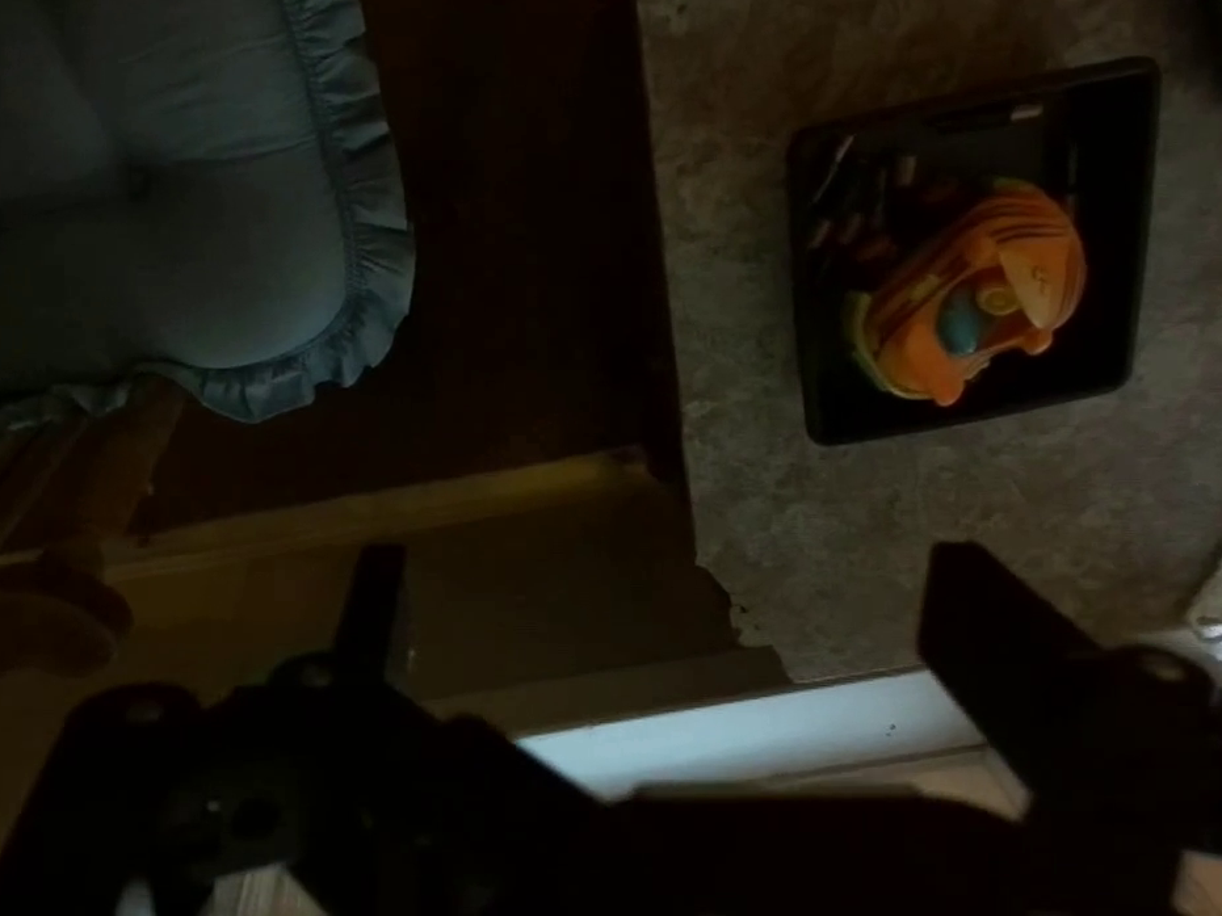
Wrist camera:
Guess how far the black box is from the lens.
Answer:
approximately 0.526 meters
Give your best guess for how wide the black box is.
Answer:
approximately 0.182 meters
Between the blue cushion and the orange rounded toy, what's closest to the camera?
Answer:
the orange rounded toy
